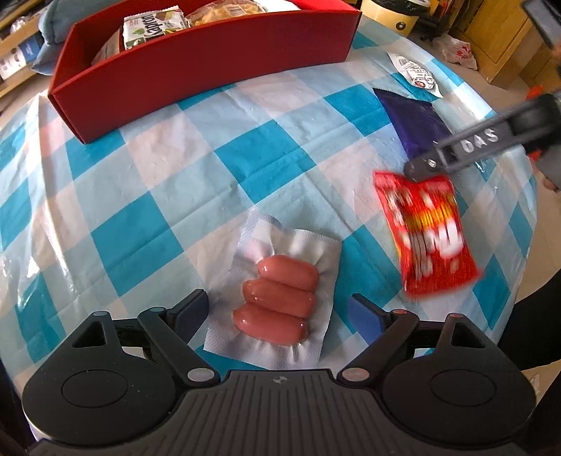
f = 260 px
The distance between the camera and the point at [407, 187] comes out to 6.9 inches.
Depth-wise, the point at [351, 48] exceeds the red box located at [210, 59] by 3.2 inches.
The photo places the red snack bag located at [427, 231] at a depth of 6.5 inches.
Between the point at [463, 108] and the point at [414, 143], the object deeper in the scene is the point at [463, 108].
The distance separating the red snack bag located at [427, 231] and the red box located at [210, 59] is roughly 8.3 inches.
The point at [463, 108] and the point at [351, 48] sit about 6.5 inches from each other.
